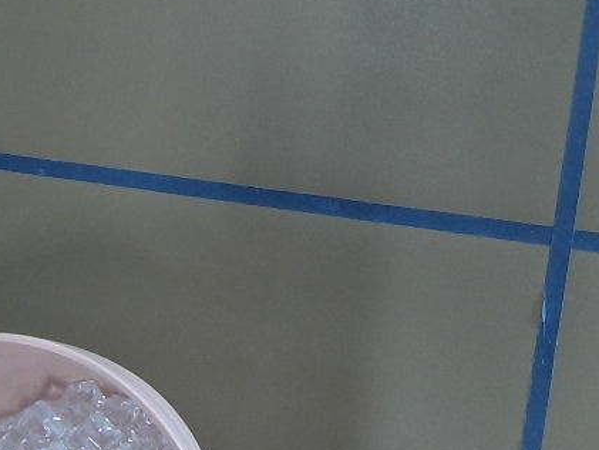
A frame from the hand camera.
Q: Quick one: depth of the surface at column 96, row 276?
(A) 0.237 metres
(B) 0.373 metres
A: (B)
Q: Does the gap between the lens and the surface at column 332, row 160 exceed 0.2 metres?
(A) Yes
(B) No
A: (A)
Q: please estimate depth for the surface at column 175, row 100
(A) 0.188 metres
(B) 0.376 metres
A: (B)
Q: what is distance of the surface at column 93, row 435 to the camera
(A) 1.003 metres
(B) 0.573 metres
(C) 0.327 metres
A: (C)
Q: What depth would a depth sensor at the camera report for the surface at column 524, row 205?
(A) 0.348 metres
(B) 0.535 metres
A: (A)
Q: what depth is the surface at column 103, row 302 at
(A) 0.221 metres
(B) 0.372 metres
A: (B)
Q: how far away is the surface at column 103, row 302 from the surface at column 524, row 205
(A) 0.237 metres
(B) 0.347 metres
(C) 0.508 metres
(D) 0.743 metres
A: (A)
